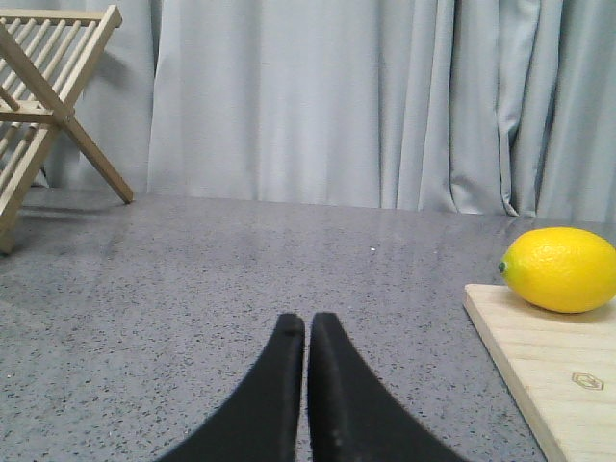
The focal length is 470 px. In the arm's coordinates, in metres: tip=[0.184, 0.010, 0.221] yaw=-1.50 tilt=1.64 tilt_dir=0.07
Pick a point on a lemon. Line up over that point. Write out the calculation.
Lemon: at (561, 269)
Going straight down, the gripper lands: below the picture
Gap right in the picture ~ 0.187 m
Gap up in the picture ~ 0.208 m
Picture right, in the arm's axes = (cos(yaw), sin(yaw)) = (cos(-1.50), sin(-1.50)) = (0.071, -0.997)
Picture up, in the arm's axes = (-sin(yaw), cos(yaw)) = (0.997, 0.071)
Move = gap right * picture right + gap up * picture up = 0.187 * (0.071, -0.997) + 0.208 * (0.997, 0.071) = (0.221, -0.172) m
Goal = tip + move = (0.184, 0.010) + (0.221, -0.172) = (0.405, -0.162) m
Length of the move = sqrt(0.221**2 + (-0.172)**2) = 0.280 m
Lined up to begin with (within 0.02 m)? 0.280 >= 0.02, so no
